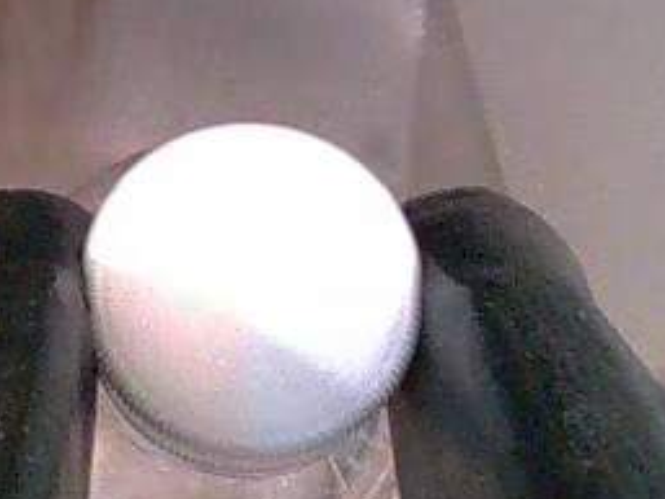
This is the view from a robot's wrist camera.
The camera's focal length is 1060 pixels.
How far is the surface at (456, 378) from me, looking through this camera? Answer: Roughly 77 mm
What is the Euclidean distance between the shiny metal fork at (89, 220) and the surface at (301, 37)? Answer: Shiny metal fork not visible
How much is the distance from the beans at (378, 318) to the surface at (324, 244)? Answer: Not in this picture
